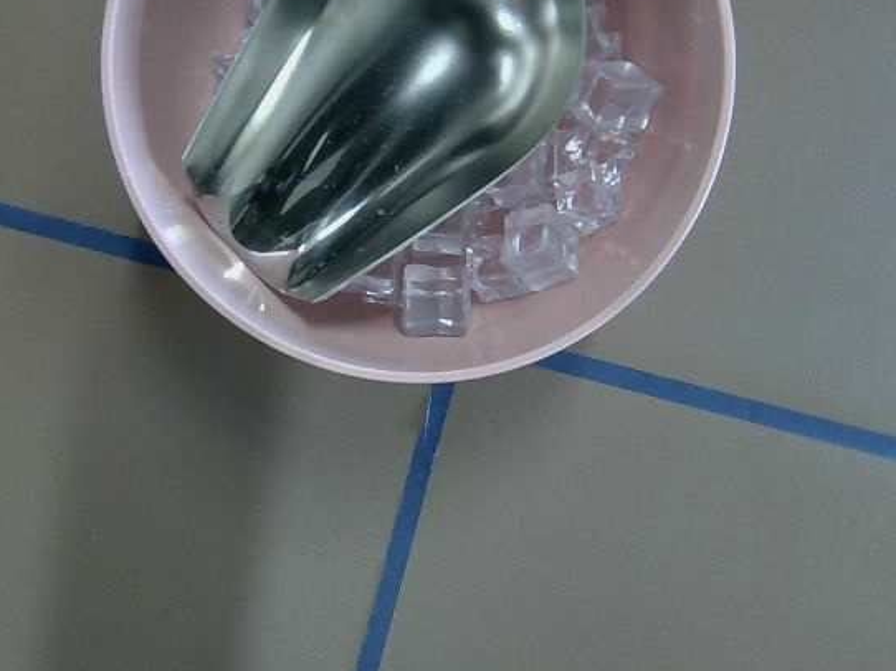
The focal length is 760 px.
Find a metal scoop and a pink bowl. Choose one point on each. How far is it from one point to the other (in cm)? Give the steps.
Metal scoop: pixel (409, 65), depth ≈ 26.1 cm
Pink bowl: pixel (174, 10), depth ≈ 27.5 cm
Gap in the image plane ≈ 8.7 cm
Depth gap = 27.5 - 26.1 = 1.4 cm
Straight-line distance = sqrt(gap in the image plane^2 + depth gap^2) = sqrt(8.7^2 + 1.4^2) = 8.8 cm
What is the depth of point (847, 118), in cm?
34.0
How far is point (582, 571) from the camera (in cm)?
34.4
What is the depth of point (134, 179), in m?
0.248
